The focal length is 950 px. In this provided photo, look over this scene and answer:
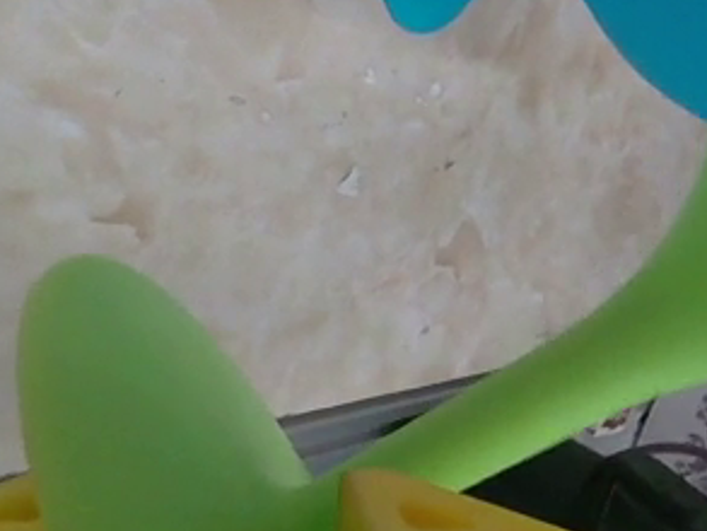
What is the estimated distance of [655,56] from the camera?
0.963 ft

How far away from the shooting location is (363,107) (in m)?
0.356

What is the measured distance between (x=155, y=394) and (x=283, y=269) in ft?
0.884

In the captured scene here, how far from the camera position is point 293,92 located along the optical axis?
0.320 meters

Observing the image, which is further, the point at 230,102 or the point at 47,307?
the point at 230,102

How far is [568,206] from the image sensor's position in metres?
0.546

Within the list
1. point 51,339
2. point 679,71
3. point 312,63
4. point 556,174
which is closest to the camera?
point 51,339

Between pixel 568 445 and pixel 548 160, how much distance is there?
157 millimetres

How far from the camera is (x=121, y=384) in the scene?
3.42 inches

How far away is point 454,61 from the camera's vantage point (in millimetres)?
394

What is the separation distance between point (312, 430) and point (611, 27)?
0.687ft

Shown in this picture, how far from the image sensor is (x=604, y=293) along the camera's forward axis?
0.651m

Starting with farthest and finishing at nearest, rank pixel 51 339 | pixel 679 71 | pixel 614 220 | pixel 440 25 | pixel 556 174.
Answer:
pixel 614 220
pixel 556 174
pixel 440 25
pixel 679 71
pixel 51 339

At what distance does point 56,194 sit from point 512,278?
31.6cm

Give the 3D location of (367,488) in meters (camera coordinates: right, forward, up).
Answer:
(0.001, 0.086, -0.019)

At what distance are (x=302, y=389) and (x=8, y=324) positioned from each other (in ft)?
0.529

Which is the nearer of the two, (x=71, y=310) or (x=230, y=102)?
(x=71, y=310)

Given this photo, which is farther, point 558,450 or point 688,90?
point 558,450

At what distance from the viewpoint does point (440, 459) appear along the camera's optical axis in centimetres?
9.8

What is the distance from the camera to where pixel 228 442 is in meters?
0.089

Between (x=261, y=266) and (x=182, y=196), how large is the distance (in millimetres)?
56

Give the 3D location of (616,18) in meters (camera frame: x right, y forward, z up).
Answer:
(0.081, 0.301, 0.077)

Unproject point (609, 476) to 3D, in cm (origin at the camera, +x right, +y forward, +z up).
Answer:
(12.8, 51.9, -10.6)
